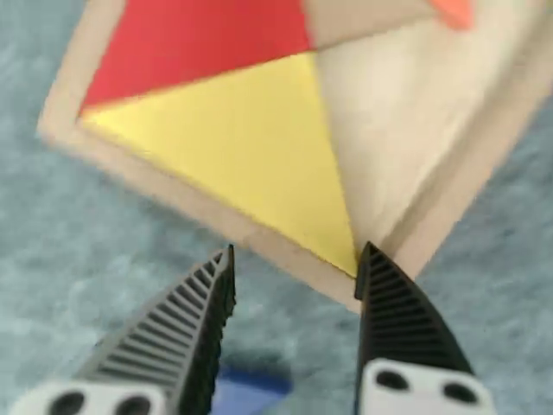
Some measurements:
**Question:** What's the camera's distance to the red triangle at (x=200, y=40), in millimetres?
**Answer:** ~104 millimetres

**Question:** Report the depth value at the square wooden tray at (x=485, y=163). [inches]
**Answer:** ~4 inches

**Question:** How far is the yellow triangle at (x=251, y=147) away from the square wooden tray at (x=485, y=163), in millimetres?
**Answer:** ~66 millimetres

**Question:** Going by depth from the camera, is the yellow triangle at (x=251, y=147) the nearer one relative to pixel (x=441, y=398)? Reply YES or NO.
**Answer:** NO

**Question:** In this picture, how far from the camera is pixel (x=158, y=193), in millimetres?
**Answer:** ~117 millimetres

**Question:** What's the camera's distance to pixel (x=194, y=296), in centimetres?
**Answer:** ~10 centimetres

